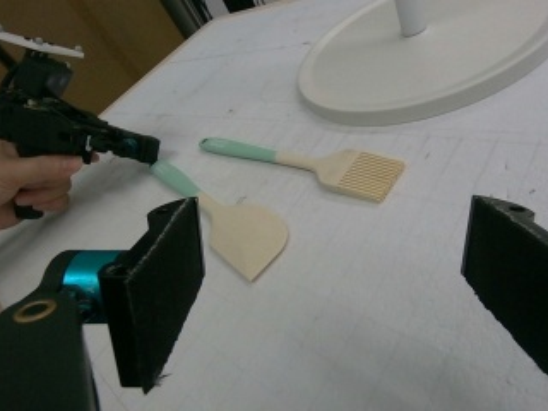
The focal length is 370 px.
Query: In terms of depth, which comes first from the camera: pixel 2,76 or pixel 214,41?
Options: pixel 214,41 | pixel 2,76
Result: pixel 214,41
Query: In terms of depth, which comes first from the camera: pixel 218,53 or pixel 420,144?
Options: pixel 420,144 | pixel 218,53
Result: pixel 420,144
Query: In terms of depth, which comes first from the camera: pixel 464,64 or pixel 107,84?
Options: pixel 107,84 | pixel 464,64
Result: pixel 464,64
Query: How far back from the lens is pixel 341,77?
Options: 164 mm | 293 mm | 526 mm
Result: 293 mm
